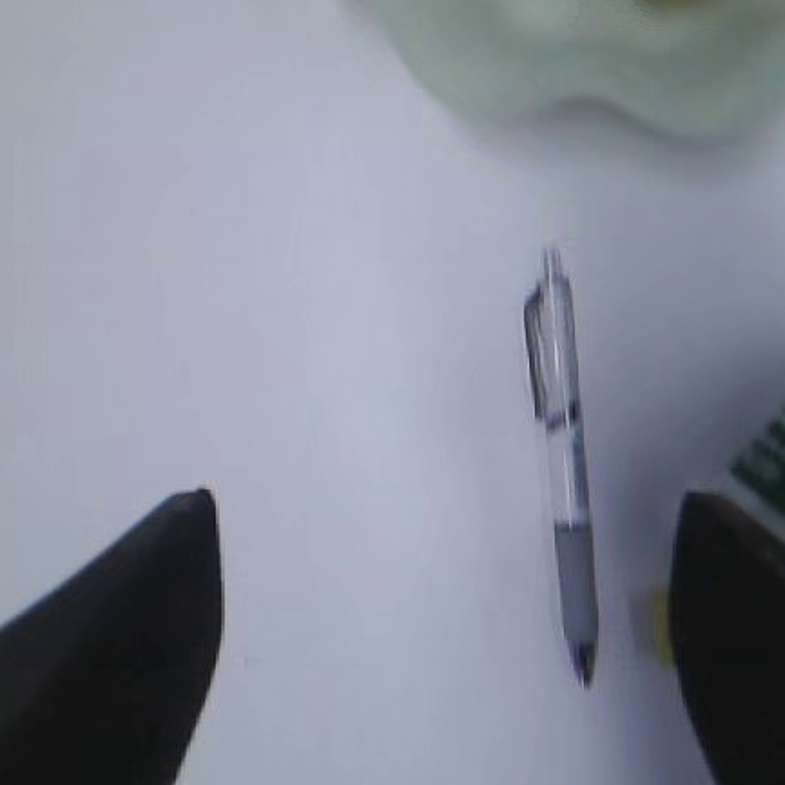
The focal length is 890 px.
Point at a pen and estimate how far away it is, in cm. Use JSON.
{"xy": [550, 321], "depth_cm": 28.9}
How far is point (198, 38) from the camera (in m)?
0.32
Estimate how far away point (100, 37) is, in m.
0.32
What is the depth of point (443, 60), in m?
0.30
